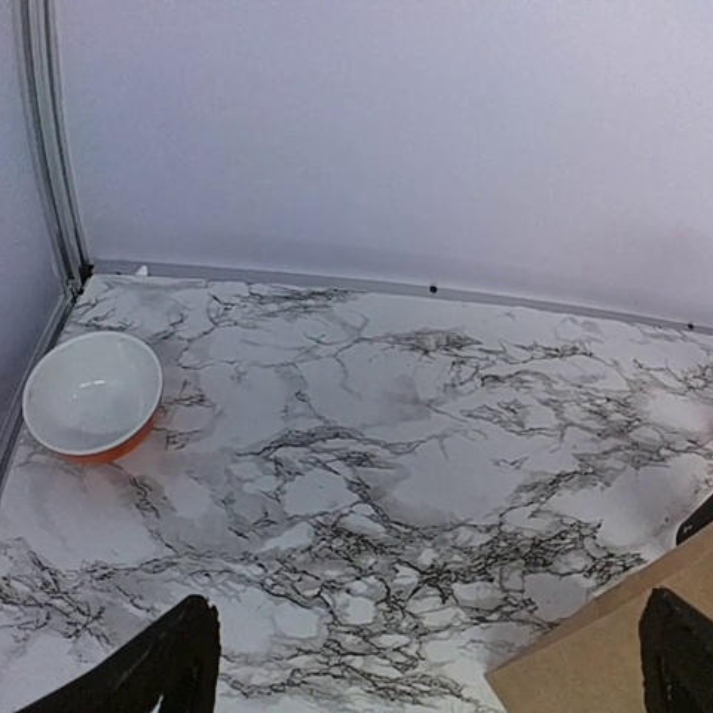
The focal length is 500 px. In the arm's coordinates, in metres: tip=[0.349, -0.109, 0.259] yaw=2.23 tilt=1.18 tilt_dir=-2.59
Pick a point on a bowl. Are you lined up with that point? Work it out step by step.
Bowl: pixel (95, 386)
Where the gripper would land if lowered vertically: (335, 702)
Offset right in the picture ≈ -0.225 m
Offset up in the picture ≈ 0.206 m
Picture right, in the arm's axes = (cos(yaw), sin(yaw)) = (cos(2.23), sin(2.23)) = (-0.612, 0.790)
Picture up, in the arm's axes = (-sin(yaw), cos(yaw)) = (-0.790, -0.612)
Move = offset right × picture right + offset up × picture up = -0.225 × (-0.612, 0.790) + 0.206 × (-0.790, -0.612) = (-0.025, -0.304) m
New position = tip + move = (0.349, -0.109) + (-0.025, -0.304) = (0.324, -0.413) m
Distance to move = √((-0.025)² + (-0.304)²) = 0.305 m
Lined up (within 0.02 m)? 0.305 ≥ 0.02, so no
